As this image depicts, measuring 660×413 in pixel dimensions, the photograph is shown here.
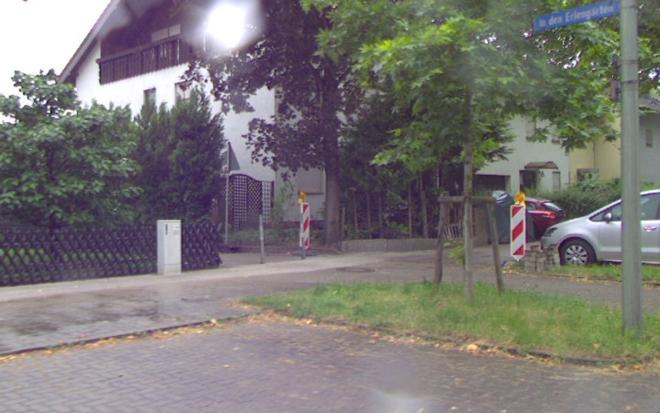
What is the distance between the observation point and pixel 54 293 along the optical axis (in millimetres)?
9814

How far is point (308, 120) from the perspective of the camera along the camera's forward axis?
752 inches

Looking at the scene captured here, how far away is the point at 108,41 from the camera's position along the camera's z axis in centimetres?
2922

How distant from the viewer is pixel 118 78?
28140mm

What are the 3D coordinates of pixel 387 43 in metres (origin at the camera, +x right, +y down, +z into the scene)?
(0.59, -1.70, 7.90)

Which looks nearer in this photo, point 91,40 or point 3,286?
point 3,286

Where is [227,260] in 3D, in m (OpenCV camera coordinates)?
(-2.28, 1.16, 15.64)

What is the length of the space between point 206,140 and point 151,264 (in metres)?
7.74

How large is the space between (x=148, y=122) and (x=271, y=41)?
644 cm

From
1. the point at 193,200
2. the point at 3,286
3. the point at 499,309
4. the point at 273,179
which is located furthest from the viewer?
the point at 273,179

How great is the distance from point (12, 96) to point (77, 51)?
18.6 meters

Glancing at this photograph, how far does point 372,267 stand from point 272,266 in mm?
1990

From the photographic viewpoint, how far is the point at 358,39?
900cm

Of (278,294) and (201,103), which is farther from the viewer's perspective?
(201,103)

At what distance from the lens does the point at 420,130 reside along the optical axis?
30.3ft

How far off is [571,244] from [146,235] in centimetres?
896

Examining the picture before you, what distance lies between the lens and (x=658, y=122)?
4947 cm

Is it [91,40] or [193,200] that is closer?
[193,200]

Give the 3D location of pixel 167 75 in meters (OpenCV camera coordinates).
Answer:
(-6.08, -4.76, 26.08)

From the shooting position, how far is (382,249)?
1872 cm

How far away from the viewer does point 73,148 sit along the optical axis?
12.3 m

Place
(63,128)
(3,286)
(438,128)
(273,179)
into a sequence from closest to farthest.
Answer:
1. (438,128)
2. (3,286)
3. (63,128)
4. (273,179)

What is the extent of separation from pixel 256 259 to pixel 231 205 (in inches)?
220
